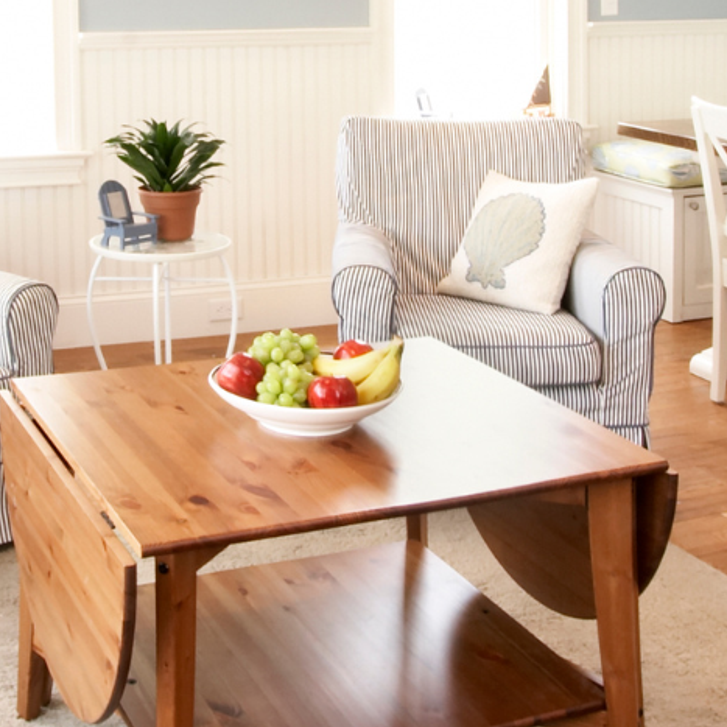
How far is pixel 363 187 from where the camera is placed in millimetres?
3973

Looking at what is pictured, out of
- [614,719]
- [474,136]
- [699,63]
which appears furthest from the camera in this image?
[699,63]

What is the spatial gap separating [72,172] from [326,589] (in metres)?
2.61

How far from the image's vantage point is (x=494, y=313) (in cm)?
366

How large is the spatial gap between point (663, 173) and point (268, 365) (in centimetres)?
303

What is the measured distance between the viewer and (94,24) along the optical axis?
4847 mm

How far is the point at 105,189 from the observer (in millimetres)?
3966

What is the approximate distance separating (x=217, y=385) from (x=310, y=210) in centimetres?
282

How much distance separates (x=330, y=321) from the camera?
5.38m

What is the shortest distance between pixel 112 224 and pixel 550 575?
188 cm

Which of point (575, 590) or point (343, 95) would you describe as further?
point (343, 95)

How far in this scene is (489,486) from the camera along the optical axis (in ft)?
7.27

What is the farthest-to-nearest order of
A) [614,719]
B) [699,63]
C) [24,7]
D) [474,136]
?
[699,63] → [24,7] → [474,136] → [614,719]

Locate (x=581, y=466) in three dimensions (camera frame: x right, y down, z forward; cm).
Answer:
(33, 15, 228)

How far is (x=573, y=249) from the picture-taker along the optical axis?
3.74 meters

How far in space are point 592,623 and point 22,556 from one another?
1.18 metres

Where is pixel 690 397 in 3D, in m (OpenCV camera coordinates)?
(0.99, 0.10, 4.61)

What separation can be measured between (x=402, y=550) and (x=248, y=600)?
37 cm

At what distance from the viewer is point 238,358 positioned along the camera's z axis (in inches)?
102

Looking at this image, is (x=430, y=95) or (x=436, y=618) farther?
(x=430, y=95)

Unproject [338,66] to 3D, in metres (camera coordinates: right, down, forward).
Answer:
(-0.09, -1.05, 5.24)

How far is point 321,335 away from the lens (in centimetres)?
520

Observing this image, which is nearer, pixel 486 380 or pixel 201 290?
pixel 486 380
